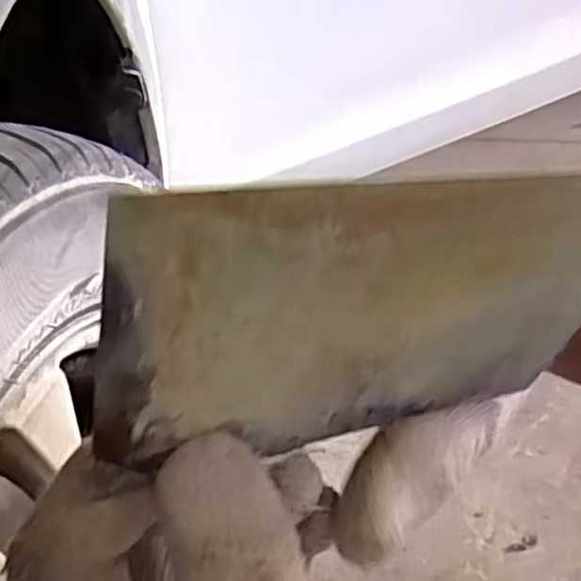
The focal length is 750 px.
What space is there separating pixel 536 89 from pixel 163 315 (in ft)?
3.893

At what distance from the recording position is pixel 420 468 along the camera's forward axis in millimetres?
180

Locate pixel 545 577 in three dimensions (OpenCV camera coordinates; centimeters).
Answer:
(26.7, 29.9, 75.2)

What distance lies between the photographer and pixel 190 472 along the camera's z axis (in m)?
0.155

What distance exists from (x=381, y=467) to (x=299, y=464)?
20 mm

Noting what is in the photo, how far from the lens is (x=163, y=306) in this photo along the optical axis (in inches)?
5.24

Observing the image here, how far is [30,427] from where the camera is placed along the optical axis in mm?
324

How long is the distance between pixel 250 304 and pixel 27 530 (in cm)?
6.9

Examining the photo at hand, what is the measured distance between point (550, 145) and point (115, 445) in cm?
198.2

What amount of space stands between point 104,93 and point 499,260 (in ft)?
1.449

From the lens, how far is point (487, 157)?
1.864 m

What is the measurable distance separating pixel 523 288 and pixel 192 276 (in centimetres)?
8.7

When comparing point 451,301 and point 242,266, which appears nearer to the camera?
point 242,266

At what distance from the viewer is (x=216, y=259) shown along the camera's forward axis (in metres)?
0.130

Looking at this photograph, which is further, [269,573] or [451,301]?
[451,301]

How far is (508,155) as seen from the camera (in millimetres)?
1903

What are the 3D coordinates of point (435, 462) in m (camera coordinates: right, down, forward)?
(0.036, 0.043, 0.183)

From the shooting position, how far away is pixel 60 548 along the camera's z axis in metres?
0.157

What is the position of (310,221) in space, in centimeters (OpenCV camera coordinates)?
(0.4, -1.2, 13.5)

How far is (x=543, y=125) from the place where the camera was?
206.7 centimetres
